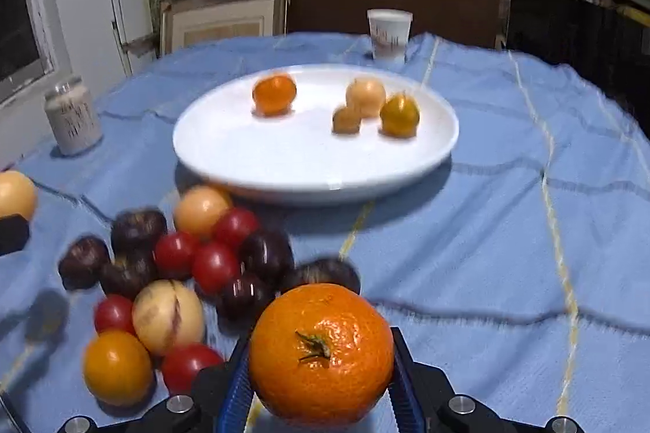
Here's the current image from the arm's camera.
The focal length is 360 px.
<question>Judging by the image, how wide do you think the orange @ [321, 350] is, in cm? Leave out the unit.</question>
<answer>4.1</answer>
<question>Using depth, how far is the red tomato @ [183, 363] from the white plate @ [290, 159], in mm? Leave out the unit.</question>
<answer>199</answer>
